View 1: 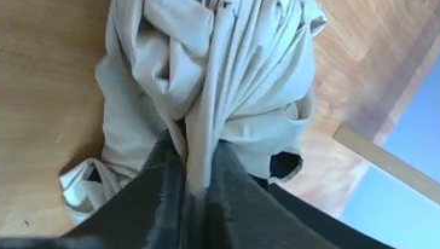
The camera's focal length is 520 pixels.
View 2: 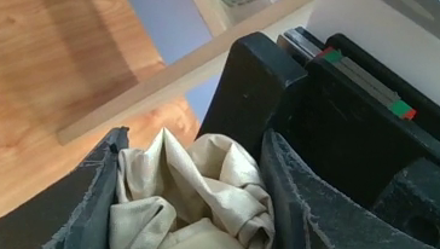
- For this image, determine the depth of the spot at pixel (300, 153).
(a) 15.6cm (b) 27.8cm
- (a) 15.6cm
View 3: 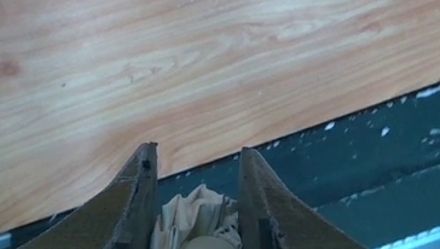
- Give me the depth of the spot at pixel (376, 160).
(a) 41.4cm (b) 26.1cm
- (a) 41.4cm
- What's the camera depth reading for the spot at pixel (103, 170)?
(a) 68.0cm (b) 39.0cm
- (b) 39.0cm
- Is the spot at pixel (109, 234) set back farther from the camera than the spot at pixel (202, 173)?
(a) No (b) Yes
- (a) No
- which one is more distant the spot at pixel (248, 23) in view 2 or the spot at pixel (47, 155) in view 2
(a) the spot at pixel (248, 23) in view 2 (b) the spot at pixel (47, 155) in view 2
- (b) the spot at pixel (47, 155) in view 2
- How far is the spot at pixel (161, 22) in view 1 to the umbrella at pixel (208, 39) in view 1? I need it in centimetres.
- 1.2cm
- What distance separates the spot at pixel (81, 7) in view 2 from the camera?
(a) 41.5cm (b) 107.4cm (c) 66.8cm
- (c) 66.8cm
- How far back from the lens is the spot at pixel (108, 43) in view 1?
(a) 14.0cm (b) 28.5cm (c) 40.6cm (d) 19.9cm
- (a) 14.0cm
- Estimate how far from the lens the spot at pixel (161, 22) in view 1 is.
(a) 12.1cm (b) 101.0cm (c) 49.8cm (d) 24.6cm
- (a) 12.1cm
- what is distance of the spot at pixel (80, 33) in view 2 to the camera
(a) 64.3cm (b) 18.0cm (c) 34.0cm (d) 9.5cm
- (a) 64.3cm
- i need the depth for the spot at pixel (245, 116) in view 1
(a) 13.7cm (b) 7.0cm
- (a) 13.7cm
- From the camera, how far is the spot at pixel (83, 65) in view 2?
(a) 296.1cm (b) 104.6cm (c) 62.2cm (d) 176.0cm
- (c) 62.2cm
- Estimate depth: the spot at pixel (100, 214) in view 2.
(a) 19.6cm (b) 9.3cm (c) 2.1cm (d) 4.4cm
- (b) 9.3cm
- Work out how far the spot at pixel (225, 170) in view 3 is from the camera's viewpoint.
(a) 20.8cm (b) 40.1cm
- (b) 40.1cm
